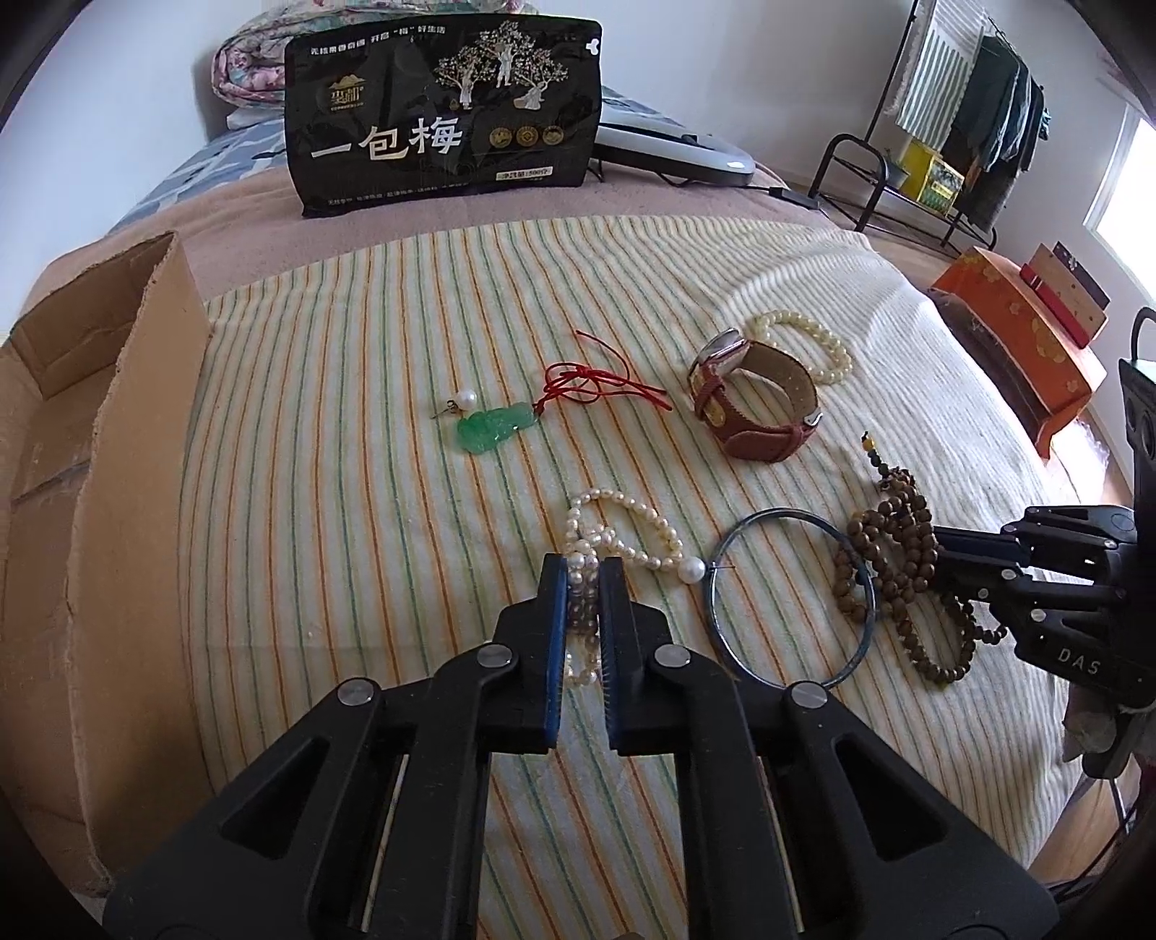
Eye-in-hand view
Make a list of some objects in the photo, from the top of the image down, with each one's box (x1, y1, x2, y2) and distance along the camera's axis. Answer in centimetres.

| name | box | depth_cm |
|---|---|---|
| pearl necklace | [750, 310, 853, 385] | 22.0 |
| brown leather wristwatch | [689, 329, 822, 463] | 15.9 |
| pearl earring | [434, 388, 480, 419] | 16.2 |
| green jade pendant | [457, 402, 538, 455] | 15.8 |
| pearl necklace | [564, 487, 706, 685] | 13.7 |
| dark metal bangle | [703, 508, 877, 689] | 12.4 |

